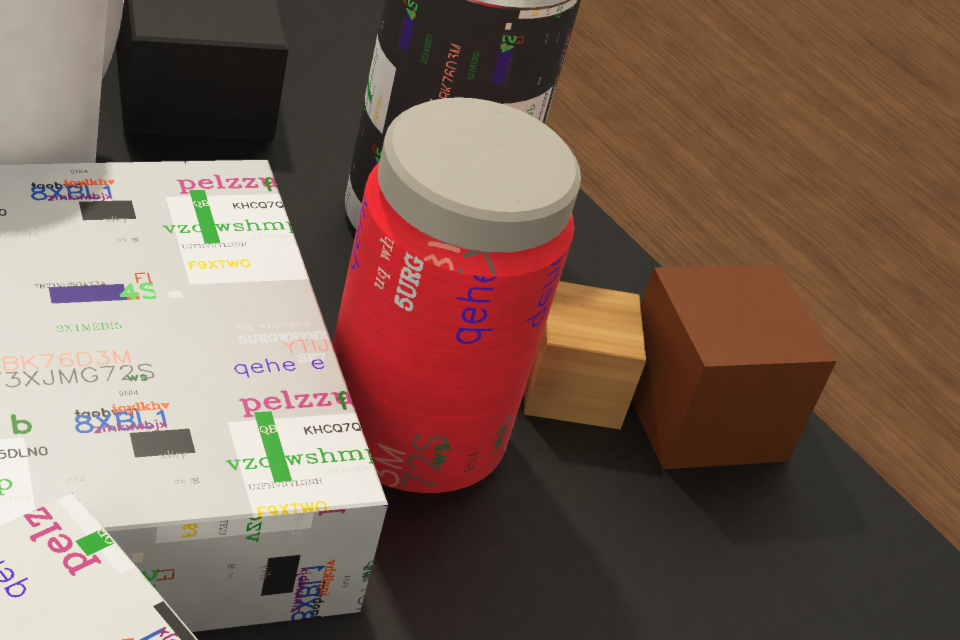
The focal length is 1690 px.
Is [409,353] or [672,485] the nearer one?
[409,353]

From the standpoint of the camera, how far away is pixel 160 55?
630 millimetres

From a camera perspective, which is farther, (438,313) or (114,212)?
(114,212)

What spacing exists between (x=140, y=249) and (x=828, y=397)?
1301mm

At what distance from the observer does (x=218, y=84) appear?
644 millimetres

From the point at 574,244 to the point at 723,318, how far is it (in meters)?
0.108

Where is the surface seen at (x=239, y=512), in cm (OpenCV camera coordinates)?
(-6.5, 5.2, 45.7)

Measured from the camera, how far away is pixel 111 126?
2.147 feet

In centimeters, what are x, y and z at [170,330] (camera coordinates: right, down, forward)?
(-9.2, 0.3, 50.4)

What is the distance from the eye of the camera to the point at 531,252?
0.485m

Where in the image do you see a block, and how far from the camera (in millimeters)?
(727, 365), 548 millimeters

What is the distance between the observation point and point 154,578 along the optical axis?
46.3 cm

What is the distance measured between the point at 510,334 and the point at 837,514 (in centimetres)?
15.2

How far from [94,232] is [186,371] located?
66mm

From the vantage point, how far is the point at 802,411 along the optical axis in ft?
1.888

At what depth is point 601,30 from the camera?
219.4 cm

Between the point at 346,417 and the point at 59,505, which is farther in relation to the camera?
the point at 346,417

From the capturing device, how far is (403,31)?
571 millimetres
